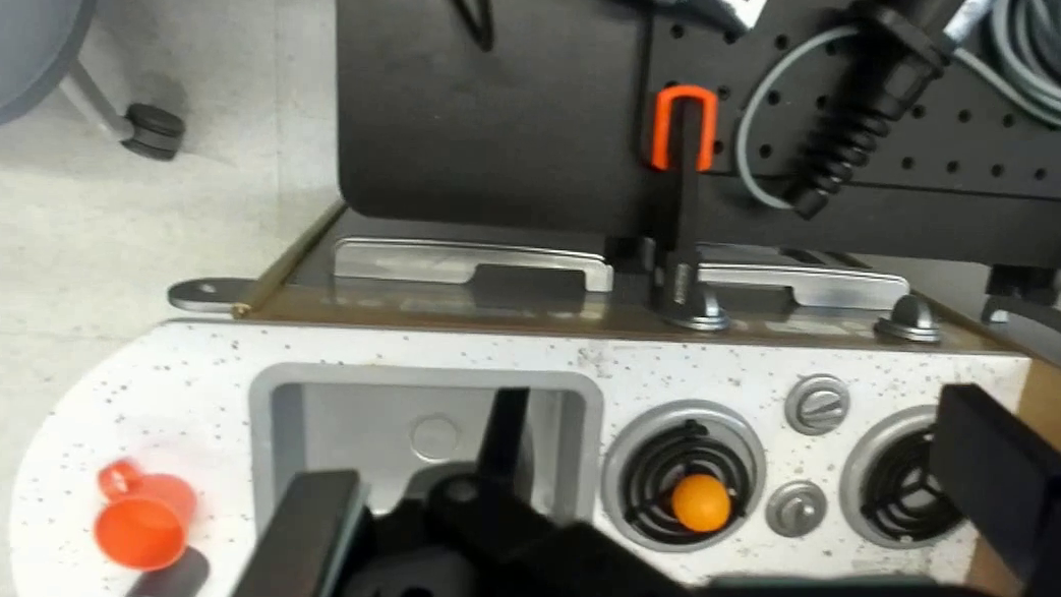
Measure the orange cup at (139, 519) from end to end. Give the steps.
Physical span ~ 6.2 cm
Opposite edges: (128, 567), (150, 473)
Span in pixels = sqrt((150 - 128)**2 + (567 - 473)**2) = 97 px
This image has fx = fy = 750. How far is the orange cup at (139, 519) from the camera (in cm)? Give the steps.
Distance = focal length * physical span / span in pixels = 750 * 6.2 / 97 = 47.9 cm
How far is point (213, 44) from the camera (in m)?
0.944
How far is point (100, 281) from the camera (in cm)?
102.0
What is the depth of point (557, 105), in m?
0.350
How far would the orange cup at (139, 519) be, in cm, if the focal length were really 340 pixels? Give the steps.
Distance = focal length * physical span / span in pixels = 340 * 6.2 / 97 = 21.7 cm
